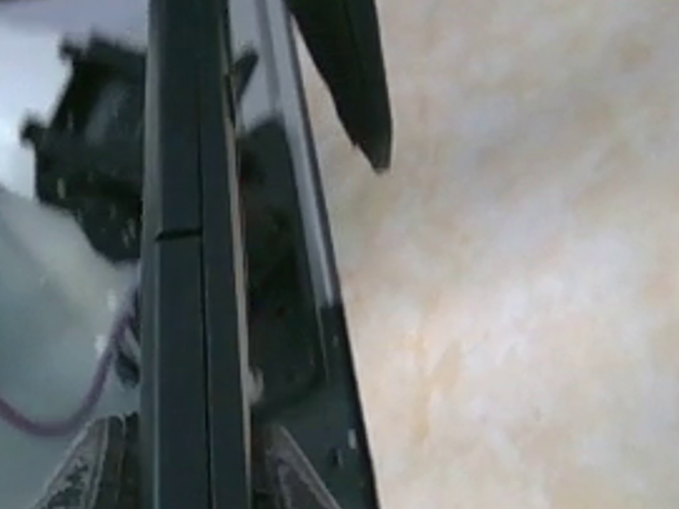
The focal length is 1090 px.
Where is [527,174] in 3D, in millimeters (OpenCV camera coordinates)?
(84, -36, 509)

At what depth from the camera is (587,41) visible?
1.738 feet

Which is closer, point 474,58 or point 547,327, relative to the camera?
point 547,327

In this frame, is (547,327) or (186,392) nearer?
(186,392)

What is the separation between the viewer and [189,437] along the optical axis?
0.11m

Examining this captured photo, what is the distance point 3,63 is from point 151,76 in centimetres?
35.9

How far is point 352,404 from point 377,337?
34 mm

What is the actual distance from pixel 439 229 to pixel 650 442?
159 mm

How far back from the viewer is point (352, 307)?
535mm

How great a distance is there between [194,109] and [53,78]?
367 mm

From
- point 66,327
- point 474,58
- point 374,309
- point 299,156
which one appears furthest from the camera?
point 66,327

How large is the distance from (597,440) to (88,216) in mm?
242

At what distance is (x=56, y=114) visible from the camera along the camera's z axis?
0.48 m

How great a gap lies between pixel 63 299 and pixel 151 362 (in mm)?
600

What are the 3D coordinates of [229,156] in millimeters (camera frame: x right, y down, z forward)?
(-14, -12, 134)

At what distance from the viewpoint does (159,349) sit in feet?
0.37

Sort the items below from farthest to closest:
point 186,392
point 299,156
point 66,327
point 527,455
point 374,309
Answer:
point 66,327
point 299,156
point 374,309
point 527,455
point 186,392

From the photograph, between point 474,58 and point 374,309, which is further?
point 474,58

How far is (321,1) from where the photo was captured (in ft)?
0.68

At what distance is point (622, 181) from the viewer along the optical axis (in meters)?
0.47

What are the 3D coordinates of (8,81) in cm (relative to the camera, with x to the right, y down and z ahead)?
(-14.9, -7.7, 47.6)

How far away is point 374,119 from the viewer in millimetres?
200

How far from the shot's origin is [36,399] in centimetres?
65.0
